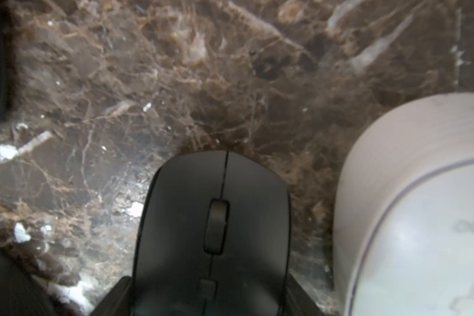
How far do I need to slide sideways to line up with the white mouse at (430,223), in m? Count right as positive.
+0.064

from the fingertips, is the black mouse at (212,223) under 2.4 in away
yes

